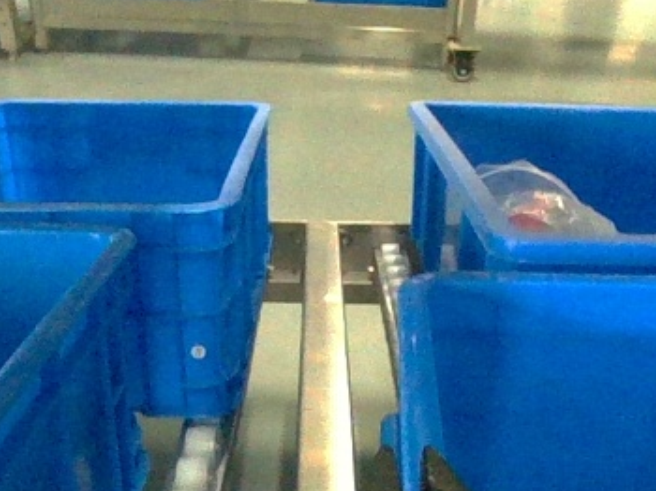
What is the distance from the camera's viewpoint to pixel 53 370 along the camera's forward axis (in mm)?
320

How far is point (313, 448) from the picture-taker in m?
0.55

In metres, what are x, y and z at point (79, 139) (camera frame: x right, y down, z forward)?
(-0.287, -0.122, 0.890)

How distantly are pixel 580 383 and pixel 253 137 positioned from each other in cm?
41.7

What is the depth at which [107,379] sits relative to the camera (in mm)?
404

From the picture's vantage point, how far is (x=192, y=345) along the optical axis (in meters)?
0.52

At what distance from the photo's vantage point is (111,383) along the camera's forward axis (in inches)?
16.31

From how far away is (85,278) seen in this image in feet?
1.24

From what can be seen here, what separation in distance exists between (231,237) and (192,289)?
0.146 ft

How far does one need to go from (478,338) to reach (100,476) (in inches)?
8.60

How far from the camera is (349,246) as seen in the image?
0.92 meters

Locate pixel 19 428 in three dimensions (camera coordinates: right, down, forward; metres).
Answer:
(-0.119, 0.071, 0.287)

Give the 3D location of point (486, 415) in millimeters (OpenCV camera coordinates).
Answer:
(88, 95, 412)

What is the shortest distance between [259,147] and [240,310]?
0.22 metres

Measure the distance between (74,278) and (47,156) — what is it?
1.616ft

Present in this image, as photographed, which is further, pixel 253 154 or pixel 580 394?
pixel 253 154

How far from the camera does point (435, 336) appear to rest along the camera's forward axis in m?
0.40

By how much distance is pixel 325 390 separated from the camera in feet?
1.95

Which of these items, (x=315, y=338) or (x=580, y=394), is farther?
(x=315, y=338)

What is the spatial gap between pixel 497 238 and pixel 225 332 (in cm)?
19.9
